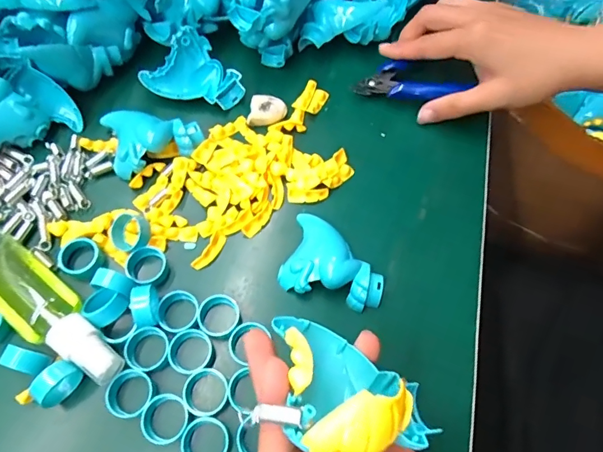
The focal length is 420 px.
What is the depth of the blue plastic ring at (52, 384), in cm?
23.8
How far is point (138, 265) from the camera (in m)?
0.270
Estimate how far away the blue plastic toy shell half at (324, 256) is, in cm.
28.1
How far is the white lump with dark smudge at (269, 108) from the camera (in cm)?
33.5
